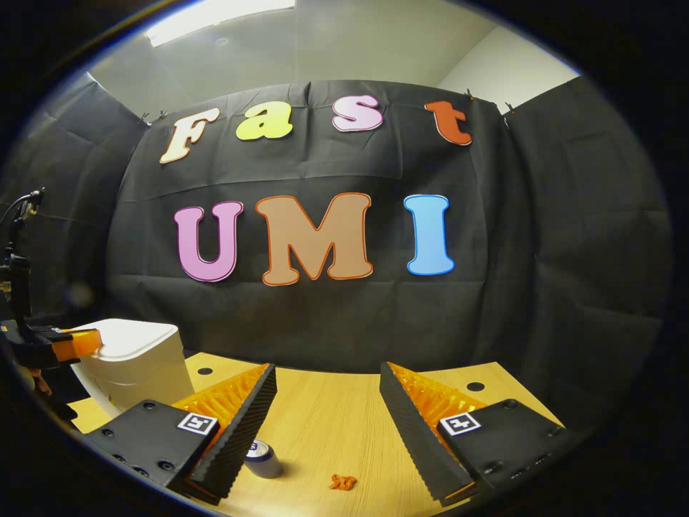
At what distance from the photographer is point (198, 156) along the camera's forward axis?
28.33 inches

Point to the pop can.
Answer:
(264, 459)

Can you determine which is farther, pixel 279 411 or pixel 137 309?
pixel 137 309

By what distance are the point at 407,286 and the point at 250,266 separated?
0.483m

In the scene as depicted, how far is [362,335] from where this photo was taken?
26.66 inches

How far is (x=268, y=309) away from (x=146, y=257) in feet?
1.735

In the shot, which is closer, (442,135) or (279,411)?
(279,411)

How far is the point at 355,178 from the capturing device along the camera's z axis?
2.296 feet

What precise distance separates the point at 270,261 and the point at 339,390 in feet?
1.523

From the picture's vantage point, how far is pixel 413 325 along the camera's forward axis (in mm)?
677

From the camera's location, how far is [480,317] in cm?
67.9

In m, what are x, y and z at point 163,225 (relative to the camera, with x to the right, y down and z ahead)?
(-0.651, -0.158, 0.675)

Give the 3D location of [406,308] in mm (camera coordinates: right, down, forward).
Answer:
(189, 164, 680)

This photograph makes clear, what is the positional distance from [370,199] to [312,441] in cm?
71.7

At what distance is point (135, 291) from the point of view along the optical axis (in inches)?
24.89

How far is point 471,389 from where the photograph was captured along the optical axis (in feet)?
1.561

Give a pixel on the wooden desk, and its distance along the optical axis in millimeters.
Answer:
(331, 423), 383 millimeters

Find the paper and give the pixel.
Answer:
(343, 481)

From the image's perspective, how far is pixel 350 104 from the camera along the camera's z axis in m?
0.742
